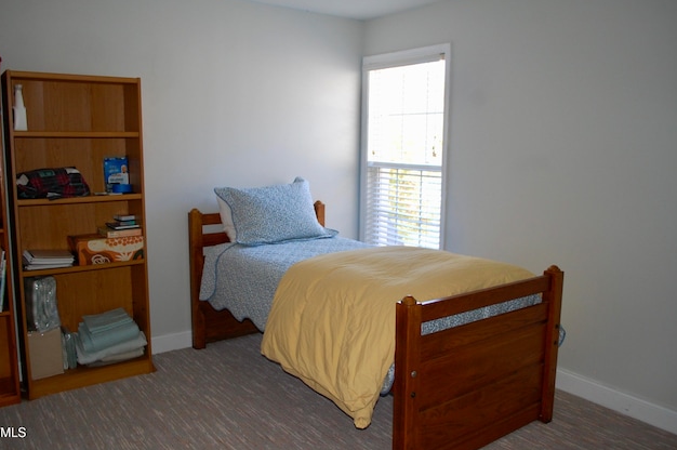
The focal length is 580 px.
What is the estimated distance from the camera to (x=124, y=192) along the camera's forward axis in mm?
3351

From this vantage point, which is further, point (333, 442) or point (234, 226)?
point (234, 226)

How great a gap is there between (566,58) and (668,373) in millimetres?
1711

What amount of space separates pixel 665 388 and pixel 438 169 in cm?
191

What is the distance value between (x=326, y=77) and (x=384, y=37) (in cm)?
53

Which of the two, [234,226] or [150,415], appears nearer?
[150,415]

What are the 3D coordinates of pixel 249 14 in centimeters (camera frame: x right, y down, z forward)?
(-61, -143, 393)

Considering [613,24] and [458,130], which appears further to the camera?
[458,130]

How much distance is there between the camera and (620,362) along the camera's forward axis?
3030 millimetres

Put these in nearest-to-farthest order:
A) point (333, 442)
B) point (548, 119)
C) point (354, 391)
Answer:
point (354, 391), point (333, 442), point (548, 119)

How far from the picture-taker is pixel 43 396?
10.2 ft

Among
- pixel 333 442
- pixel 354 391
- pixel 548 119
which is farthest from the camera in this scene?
pixel 548 119

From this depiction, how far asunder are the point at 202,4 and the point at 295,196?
1376mm

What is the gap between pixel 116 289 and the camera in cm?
364

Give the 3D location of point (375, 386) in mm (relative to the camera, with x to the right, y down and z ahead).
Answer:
(147, 637, 2274)

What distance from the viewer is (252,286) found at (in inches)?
127

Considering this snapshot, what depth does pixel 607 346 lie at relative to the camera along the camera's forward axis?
3085mm

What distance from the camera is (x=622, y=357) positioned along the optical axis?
3.02 m

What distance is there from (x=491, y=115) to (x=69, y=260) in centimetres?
262

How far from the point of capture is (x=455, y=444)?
248 cm

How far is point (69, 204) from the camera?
3.40m

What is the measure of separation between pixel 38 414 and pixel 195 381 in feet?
2.68

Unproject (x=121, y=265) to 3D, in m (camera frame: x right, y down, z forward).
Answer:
(-1.24, 0.23, 3.31)
